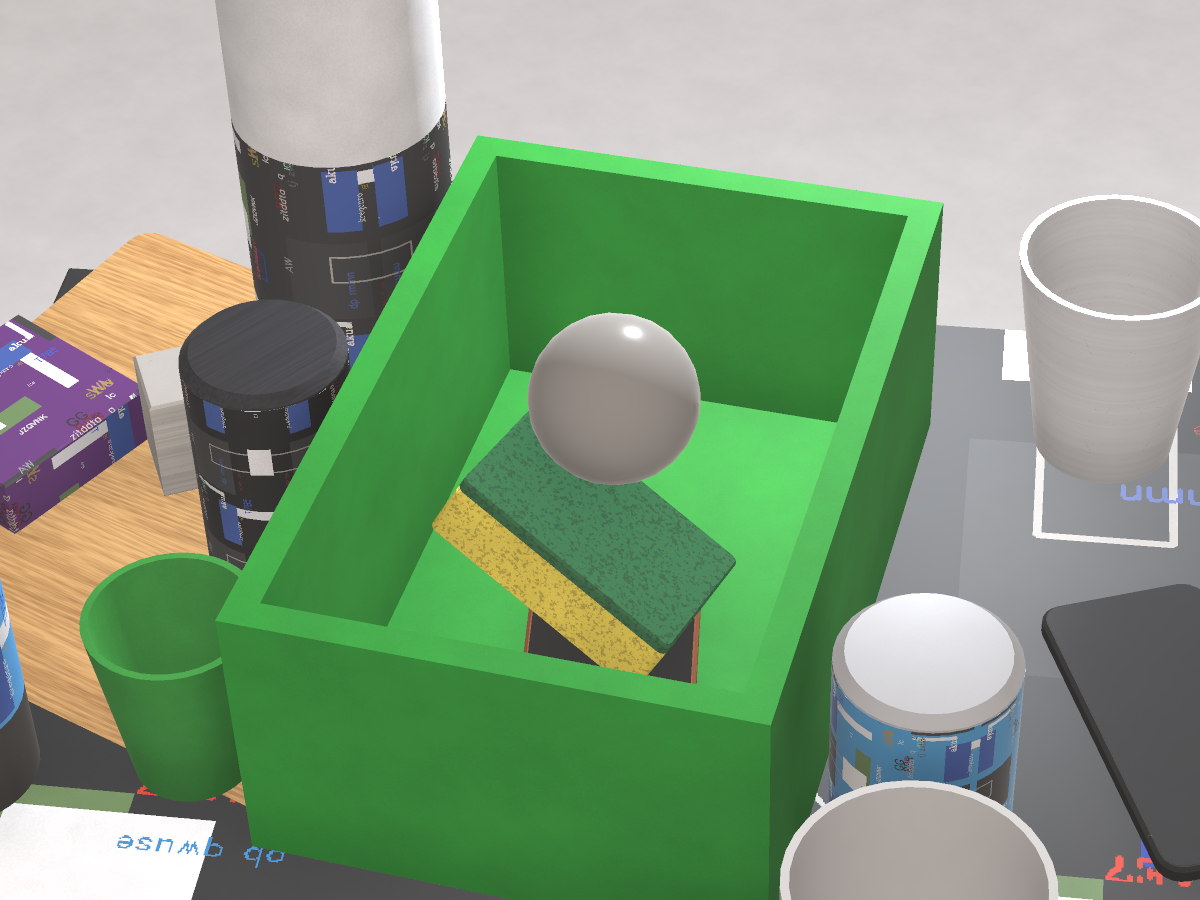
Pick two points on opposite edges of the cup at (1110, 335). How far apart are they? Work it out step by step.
Physical size ≈ 12.1 cm
Edges: (1110, 195), (1110, 482)
Size in pixels = 482 - 195 = 287 px
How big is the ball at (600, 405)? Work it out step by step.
Physical size ≈ 6.5 cm
Edges: (537, 437), (690, 360)
Size in pixels = sqrt((690 - 537)^2 + (437 - 360)^2) = 171 px
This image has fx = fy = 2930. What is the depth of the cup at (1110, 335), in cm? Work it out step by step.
Depth = focal length * physical size / size in pixels = 2930 * 12.1 / 287 = 123.5 cm
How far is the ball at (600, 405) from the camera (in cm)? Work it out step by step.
Depth = focal length * physical size / size in pixels = 2930 * 6.5 / 171 = 111.4 cm
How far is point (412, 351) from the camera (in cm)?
115.8
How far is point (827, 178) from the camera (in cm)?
278.8
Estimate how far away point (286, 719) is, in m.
1.05
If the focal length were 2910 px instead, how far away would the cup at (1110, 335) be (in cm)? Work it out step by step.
Depth = focal length * physical size / size in pixels = 2910 * 12.1 / 287 = 122.7 cm
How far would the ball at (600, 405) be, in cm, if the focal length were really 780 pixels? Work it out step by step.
Depth = focal length * physical size / size in pixels = 780 * 6.5 / 171 = 29.6 cm
